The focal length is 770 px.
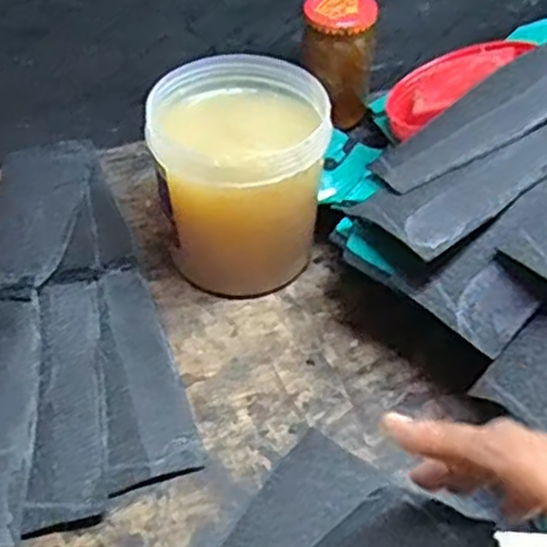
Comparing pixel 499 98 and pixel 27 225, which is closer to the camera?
pixel 499 98

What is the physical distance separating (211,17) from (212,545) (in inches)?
17.44

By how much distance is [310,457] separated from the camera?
0.436 meters

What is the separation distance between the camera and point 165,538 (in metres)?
0.428

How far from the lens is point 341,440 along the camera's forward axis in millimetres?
470

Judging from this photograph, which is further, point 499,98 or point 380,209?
point 499,98

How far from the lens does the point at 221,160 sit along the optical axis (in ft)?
1.485

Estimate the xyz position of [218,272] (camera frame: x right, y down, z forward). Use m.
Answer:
(-0.039, -0.001, 0.541)

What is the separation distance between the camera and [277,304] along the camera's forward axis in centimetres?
55.0

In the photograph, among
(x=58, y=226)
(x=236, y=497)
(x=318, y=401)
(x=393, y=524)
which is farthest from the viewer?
(x=58, y=226)

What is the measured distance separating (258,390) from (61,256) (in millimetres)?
175

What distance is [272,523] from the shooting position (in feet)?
1.336

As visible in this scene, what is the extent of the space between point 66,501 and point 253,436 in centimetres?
11.5

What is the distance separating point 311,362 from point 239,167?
144 millimetres

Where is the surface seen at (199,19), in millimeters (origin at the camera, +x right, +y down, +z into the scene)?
(-65, -223, 661)

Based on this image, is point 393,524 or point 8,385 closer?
point 393,524

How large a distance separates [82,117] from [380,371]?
0.373m

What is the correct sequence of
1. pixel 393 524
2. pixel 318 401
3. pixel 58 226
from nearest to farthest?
pixel 393 524 → pixel 318 401 → pixel 58 226

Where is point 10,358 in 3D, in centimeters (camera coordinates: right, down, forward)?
(-16.9, 5.5, 48.8)

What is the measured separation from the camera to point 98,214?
1.953 ft

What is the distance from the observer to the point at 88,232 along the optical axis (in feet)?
1.898

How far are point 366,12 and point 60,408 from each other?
40.0 centimetres

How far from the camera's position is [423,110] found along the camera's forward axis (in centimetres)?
57.7
